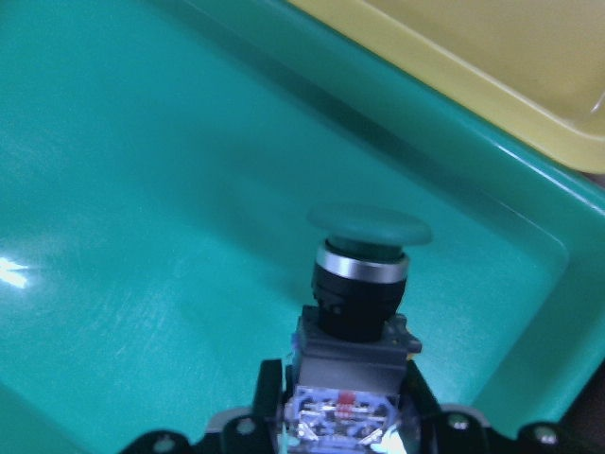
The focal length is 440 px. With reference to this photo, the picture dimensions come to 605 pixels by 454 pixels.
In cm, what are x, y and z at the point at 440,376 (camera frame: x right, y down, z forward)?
(6.0, 7.0, 19.9)

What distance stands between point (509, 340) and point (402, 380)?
0.08 metres

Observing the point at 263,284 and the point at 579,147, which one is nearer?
the point at 579,147

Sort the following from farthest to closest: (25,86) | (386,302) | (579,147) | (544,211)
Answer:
1. (25,86)
2. (544,211)
3. (579,147)
4. (386,302)

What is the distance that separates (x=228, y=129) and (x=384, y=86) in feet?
0.24

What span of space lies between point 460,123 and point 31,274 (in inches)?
8.24

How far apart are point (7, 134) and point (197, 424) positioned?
0.17 meters

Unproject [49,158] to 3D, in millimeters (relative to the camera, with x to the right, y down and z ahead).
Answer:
(-124, -32, 209)

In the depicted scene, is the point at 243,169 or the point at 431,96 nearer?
the point at 431,96

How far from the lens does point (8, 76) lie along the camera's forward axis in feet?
0.69

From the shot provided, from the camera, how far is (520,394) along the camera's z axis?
0.615 feet

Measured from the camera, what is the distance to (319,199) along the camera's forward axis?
200 mm

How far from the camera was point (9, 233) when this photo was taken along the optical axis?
212 mm

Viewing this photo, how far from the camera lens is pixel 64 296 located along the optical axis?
0.21 meters

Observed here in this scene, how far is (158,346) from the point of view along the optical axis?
209 millimetres

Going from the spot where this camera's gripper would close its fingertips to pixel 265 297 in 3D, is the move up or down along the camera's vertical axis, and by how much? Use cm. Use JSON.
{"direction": "up", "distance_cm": 2.6}

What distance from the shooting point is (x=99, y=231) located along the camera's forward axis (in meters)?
0.21

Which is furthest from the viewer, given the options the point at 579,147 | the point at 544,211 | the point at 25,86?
the point at 25,86

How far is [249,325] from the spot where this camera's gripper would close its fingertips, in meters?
0.06

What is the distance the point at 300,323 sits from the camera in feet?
0.47

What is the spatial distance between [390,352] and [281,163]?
0.336ft

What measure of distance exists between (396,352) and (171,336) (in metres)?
0.12

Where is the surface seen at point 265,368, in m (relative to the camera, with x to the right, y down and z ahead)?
(-0.015, 0.049, 0.148)

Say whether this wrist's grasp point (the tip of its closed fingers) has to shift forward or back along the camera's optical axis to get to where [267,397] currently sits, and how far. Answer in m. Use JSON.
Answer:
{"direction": "back", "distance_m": 0.030}

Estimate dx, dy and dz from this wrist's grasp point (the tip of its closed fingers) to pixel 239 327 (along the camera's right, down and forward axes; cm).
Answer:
(-4.3, -1.1, 4.6)

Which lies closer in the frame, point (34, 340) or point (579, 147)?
point (579, 147)

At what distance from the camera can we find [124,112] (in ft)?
0.67
